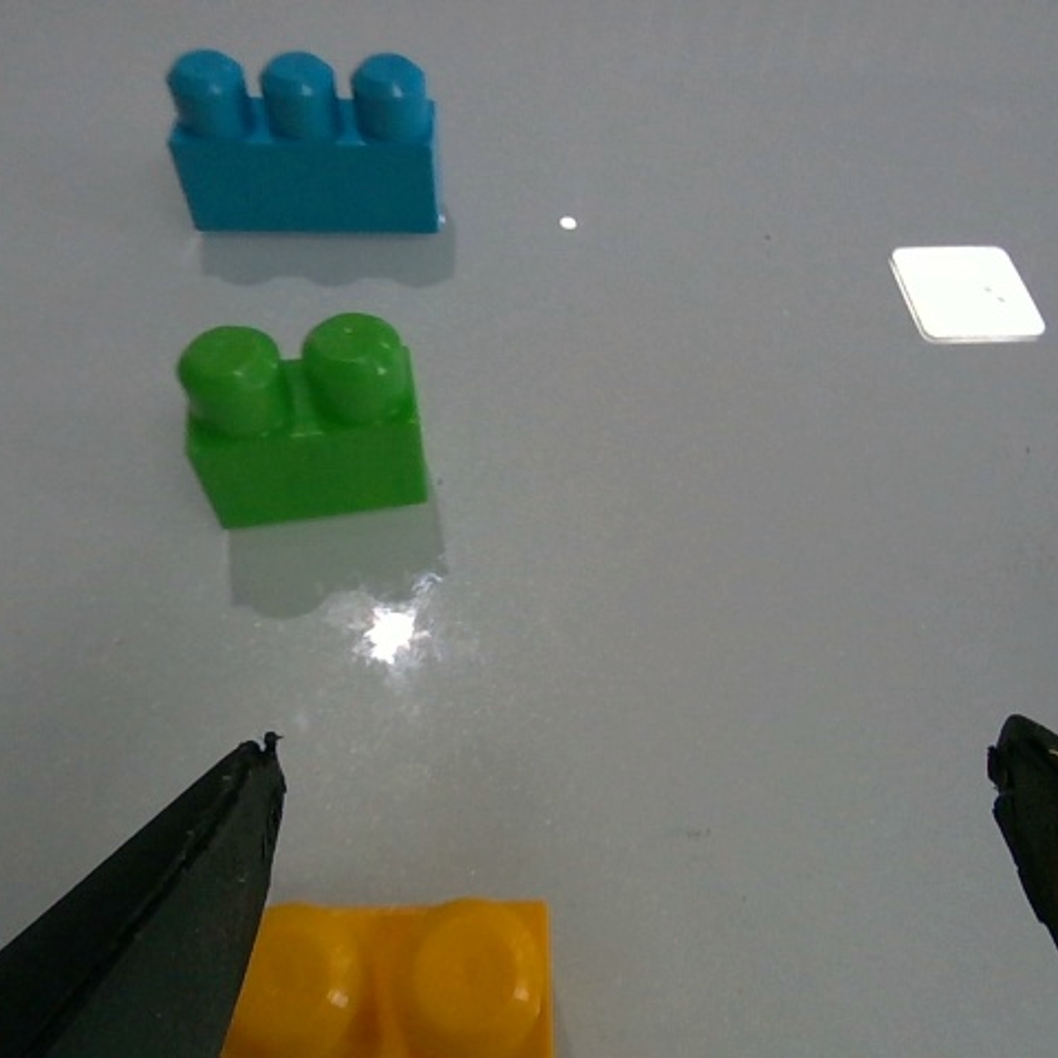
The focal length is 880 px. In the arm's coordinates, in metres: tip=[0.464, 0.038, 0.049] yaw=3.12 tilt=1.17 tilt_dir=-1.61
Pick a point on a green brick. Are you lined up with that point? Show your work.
Green brick: at (309, 435)
Going straight down, the gripper lands at: (547, 917)
Error right in the picture ~ -0.065 m
Error up in the picture ~ 0.123 m
Picture right, in the arm's axes = (cos(yaw), sin(yaw)) = (cos(3.12), sin(3.12)) = (-1.000, 0.022)
Picture up, in the arm's axes = (-sin(yaw), cos(yaw)) = (-0.022, -1.000)
Move = error right * picture right + error up * picture up = -0.065 * (-1.000, 0.022) + 0.123 * (-0.022, -1.000) = (0.062, -0.124) m
New position = tip + move = (0.464, 0.038) + (0.062, -0.124) = (0.526, -0.086) m
Length of the move = sqrt(0.062**2 + (-0.124)**2) = 0.139 m
Lined up (within 0.02 m)? 0.139 >= 0.02, so no
